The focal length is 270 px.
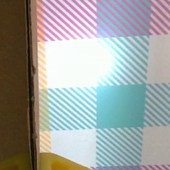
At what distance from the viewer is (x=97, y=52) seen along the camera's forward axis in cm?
47.4

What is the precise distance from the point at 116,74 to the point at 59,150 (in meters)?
0.187

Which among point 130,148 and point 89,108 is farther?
point 130,148

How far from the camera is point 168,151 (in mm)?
573

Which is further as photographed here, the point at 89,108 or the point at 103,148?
the point at 103,148

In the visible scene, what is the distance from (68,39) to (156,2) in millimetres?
151

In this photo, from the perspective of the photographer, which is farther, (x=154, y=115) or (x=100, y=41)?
(x=154, y=115)

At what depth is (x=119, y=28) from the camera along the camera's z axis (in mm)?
463

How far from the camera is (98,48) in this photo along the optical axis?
0.471 meters

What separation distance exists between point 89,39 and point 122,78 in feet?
0.311

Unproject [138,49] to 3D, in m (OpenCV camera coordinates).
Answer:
(0.089, -0.060, 0.482)

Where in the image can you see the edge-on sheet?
(31, 37)

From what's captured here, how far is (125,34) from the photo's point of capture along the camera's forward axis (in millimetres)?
468

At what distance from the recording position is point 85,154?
1.814ft

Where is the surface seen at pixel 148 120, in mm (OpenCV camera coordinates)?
(114, 65, 540)

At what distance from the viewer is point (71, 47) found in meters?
0.464

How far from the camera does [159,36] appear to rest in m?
0.478

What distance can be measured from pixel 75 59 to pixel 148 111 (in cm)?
17.0
